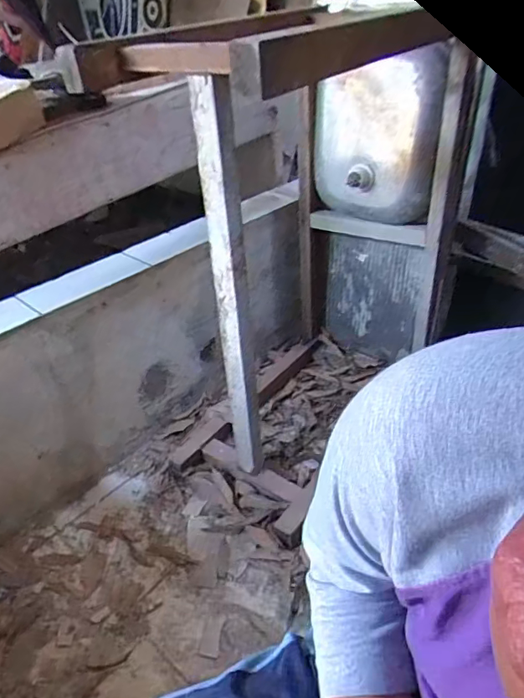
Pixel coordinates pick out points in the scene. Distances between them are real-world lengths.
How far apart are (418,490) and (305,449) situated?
1292 millimetres

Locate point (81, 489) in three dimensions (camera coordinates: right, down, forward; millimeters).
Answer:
(-502, 390, 1384)

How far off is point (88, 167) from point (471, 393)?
4.368ft

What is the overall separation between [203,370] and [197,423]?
0.556 ft

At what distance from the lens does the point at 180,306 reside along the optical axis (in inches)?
56.32

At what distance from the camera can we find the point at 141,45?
864mm

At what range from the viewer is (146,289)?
133.2cm

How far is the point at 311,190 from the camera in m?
1.482

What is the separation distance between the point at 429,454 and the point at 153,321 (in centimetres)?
123.8

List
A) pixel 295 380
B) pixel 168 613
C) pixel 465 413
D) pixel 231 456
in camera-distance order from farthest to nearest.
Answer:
pixel 295 380, pixel 231 456, pixel 168 613, pixel 465 413

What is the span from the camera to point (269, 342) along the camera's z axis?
1865 millimetres

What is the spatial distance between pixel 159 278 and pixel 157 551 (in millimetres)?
705

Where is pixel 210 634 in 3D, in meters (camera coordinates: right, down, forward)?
(-0.109, 0.607, 1.057)

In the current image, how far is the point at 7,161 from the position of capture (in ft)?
3.815

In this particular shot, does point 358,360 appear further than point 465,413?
Yes

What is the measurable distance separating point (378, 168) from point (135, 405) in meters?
0.958

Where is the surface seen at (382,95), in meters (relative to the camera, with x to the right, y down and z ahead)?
(0.322, -0.674, 1.326)

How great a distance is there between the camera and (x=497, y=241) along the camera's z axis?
1495 mm

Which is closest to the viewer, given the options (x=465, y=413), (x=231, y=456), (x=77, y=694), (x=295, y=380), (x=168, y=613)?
(x=465, y=413)

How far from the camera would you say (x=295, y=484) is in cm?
133.1

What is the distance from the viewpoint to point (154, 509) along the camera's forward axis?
4.354ft

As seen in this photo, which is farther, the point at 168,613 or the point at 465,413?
the point at 168,613
